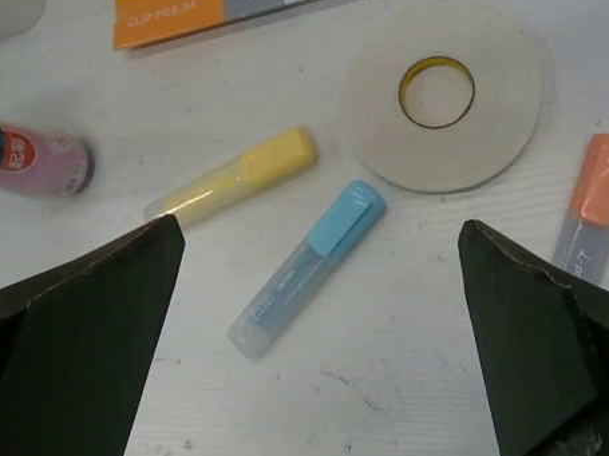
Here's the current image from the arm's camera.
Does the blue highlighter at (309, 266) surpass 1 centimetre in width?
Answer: Yep.
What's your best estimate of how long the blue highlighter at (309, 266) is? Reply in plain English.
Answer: Physically, the blue highlighter at (309, 266) is about 12.1 centimetres in length.
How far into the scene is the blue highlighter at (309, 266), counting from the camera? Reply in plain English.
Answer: Relative to the camera, the blue highlighter at (309, 266) sits at a depth of 29.1 centimetres.
